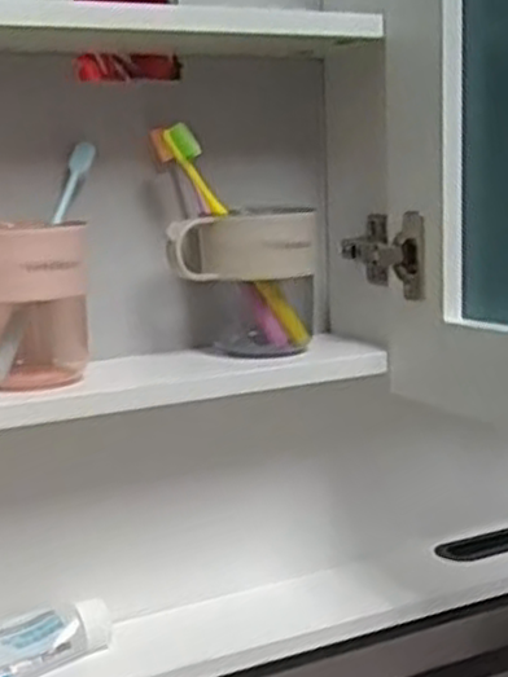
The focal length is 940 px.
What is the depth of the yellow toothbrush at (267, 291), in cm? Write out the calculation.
Edges: (166, 127), (309, 342)
True span across the line of sight ≈ 18.2 cm
Span in the image = √((309 - 166)² + (342 - 127)²) = 258 px
Depth = focal length · true span / span in the image = 940 · 18.2 / 258 = 66.3 cm
